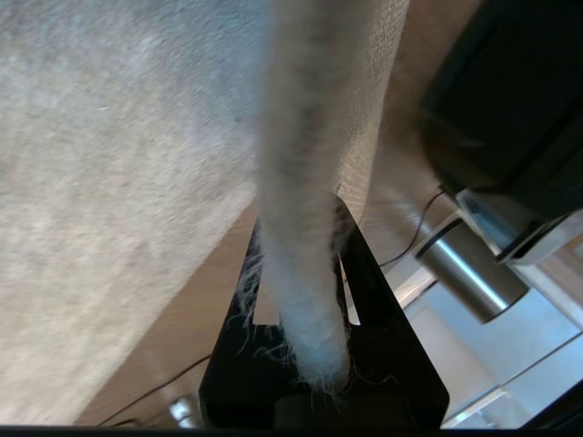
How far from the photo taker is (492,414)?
7.563 ft

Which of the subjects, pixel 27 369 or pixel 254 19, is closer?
pixel 254 19

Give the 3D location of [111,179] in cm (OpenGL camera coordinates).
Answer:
(-13.5, 2.9, -28.6)

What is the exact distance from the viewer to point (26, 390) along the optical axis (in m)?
0.443

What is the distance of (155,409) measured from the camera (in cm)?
86.8

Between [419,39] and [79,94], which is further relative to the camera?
[419,39]

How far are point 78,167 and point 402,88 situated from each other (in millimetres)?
378

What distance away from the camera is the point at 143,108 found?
258mm

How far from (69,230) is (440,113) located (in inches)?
17.77

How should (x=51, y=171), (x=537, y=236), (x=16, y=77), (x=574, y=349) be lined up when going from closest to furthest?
(x=16, y=77)
(x=51, y=171)
(x=537, y=236)
(x=574, y=349)

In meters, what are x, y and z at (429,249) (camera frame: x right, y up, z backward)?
(0.447, -0.102, -1.300)

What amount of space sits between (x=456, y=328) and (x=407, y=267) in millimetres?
1242

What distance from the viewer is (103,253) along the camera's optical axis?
1.132 ft

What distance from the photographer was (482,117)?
1.506 feet

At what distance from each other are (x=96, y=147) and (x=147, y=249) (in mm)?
150

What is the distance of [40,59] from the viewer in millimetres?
195

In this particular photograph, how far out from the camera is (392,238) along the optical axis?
0.994 m

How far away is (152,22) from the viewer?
22.0 centimetres

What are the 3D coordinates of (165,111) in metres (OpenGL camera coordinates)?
(-0.089, 0.075, -0.272)

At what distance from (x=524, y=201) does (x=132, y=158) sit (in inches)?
15.21

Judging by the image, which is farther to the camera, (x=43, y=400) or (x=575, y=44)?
(x=43, y=400)

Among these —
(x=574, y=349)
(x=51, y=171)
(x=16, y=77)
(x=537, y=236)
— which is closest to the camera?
(x=16, y=77)

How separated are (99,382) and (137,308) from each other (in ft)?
0.645
